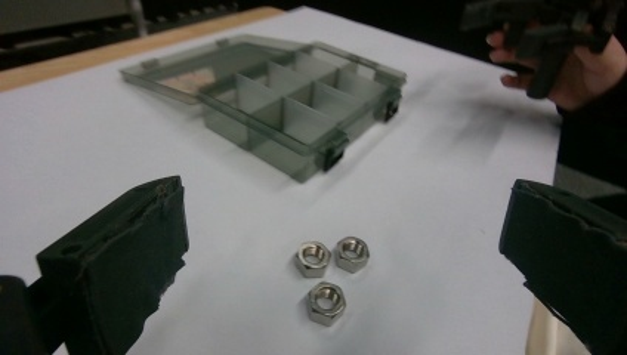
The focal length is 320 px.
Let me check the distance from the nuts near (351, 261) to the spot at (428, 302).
My estimate is 5.6 cm.

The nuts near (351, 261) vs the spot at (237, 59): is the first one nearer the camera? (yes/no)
Yes

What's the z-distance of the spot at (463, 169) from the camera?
Somewhere near 31.7 cm.

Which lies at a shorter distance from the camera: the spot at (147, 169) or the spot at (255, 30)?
I'd say the spot at (147, 169).

